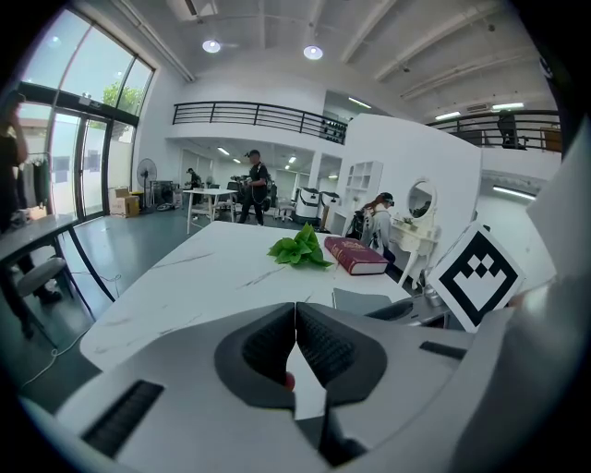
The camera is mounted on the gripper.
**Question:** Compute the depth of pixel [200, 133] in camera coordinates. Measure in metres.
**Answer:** Close to 3.267 metres.

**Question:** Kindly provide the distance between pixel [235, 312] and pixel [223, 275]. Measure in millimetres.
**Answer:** Somewhere around 117 millimetres.

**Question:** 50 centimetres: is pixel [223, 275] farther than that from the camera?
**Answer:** Nope.

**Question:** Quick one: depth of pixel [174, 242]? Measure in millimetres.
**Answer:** The depth is 1888 millimetres.

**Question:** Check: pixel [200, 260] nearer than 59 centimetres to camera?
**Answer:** Yep.

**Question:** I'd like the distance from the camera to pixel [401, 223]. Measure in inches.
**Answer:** About 72.7 inches.

